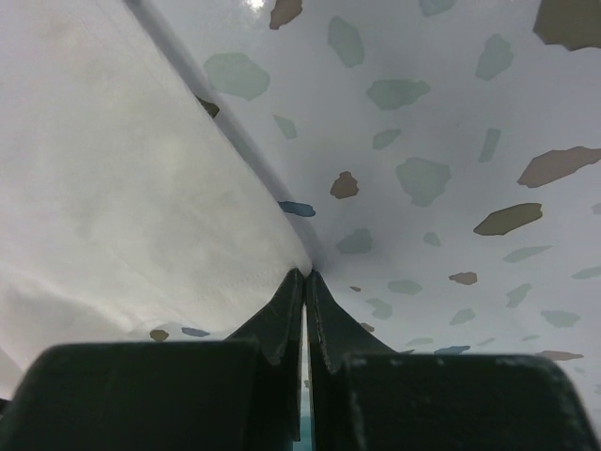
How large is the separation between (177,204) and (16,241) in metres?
0.08

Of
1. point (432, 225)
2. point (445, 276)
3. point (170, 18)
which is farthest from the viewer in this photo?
point (445, 276)

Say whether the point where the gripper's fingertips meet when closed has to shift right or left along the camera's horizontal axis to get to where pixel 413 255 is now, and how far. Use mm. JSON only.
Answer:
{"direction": "right", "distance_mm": 40}

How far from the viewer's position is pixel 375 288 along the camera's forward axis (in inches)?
6.13

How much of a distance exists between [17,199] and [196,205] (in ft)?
0.21

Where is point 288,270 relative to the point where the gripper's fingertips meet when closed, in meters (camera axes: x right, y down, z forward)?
(-0.006, -0.003, -0.005)

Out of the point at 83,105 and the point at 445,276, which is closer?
the point at 83,105

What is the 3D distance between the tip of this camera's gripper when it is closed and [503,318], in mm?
94

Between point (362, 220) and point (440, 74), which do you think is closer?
point (440, 74)

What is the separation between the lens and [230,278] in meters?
0.15

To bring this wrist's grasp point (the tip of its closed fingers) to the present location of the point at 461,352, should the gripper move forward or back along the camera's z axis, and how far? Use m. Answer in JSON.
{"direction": "forward", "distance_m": 0.046}

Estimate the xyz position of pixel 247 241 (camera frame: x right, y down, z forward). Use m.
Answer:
(-0.022, 0.003, 0.134)

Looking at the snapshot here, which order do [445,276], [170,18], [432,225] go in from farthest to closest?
[445,276] → [432,225] → [170,18]

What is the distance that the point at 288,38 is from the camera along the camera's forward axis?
82 millimetres

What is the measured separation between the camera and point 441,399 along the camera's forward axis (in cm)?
3.1

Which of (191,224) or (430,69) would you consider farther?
(191,224)

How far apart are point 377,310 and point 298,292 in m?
0.07

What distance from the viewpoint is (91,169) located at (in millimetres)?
115

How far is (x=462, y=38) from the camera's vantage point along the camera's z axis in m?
0.08

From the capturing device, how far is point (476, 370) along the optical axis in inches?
1.26

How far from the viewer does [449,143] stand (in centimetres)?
9.8

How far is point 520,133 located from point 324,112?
0.05 metres

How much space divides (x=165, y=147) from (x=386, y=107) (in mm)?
63

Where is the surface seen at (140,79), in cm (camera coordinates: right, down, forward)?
(-4.2, -3.8, 9.1)

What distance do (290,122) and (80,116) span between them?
0.06m

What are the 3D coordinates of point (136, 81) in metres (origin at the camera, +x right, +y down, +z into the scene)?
(-0.043, -0.038, 0.092)

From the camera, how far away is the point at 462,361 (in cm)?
3.3
